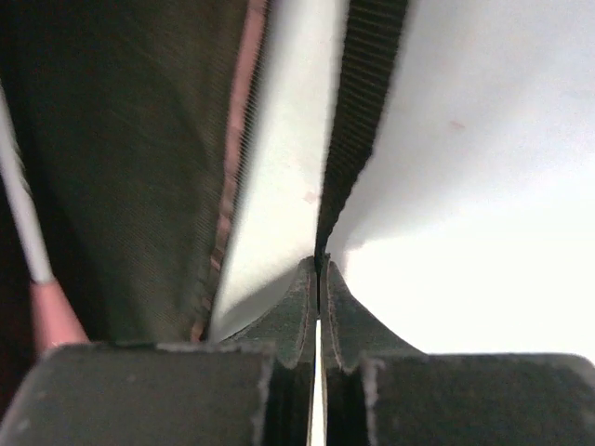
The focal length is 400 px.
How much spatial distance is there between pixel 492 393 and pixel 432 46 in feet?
0.361

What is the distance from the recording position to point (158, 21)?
0.134m

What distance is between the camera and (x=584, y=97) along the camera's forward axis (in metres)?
0.107

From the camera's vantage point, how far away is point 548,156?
0.117 metres

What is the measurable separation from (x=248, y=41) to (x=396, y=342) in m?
0.106

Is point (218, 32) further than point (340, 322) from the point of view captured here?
Yes

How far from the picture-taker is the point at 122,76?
0.146 metres

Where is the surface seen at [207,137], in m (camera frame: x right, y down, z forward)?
(-0.033, -0.032, 0.153)

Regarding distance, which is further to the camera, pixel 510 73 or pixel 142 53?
pixel 142 53

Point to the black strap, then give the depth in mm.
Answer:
[362, 111], 131 mm

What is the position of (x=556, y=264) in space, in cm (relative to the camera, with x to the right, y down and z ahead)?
(8.9, 1.4, 13.1)

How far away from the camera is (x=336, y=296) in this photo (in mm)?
104

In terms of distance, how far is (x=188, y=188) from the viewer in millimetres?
166

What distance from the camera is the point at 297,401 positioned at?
4.9 cm

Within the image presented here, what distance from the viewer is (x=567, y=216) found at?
0.123 m

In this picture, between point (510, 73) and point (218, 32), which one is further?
point (218, 32)

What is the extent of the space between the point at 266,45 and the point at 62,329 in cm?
16.4

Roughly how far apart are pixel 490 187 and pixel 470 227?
1.6cm
